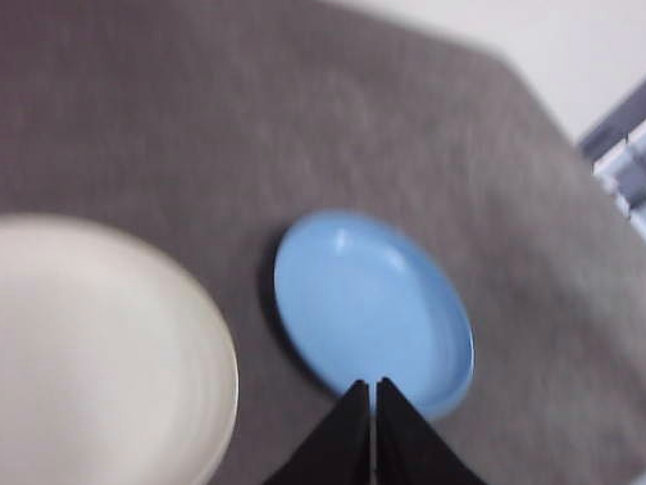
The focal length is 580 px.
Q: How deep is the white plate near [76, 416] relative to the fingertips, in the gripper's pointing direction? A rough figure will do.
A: approx. 17 cm
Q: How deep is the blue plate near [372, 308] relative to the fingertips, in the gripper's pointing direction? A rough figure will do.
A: approx. 35 cm
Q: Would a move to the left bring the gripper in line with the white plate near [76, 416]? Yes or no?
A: yes
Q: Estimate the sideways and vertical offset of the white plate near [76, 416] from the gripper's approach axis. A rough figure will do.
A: left by 17 cm / down by 13 cm
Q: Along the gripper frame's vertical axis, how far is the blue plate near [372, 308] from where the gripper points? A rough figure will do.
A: down by 15 cm
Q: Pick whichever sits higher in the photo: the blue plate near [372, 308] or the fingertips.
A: the blue plate near [372, 308]
